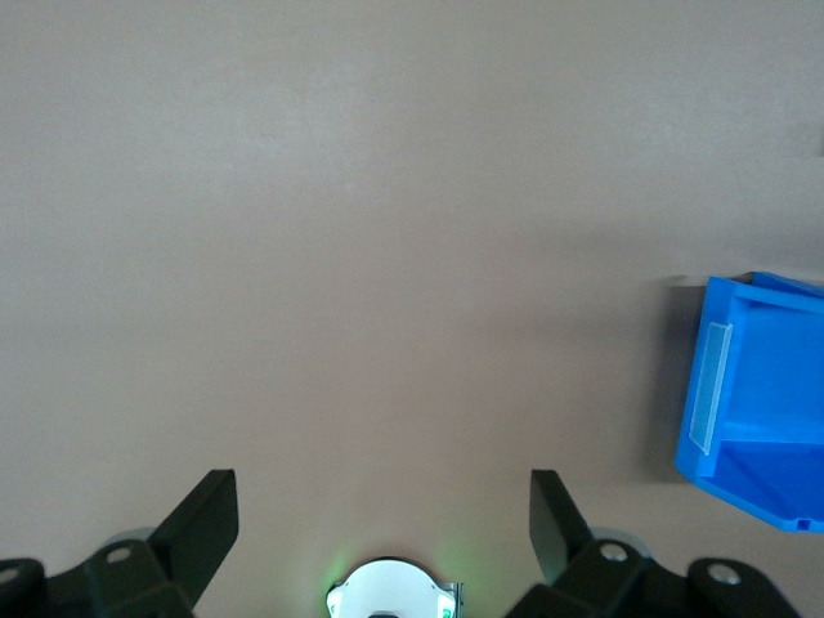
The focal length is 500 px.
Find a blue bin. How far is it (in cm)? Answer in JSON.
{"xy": [751, 444], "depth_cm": 62.7}
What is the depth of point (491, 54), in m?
0.535
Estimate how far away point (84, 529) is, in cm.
74.1
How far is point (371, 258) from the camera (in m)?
0.603
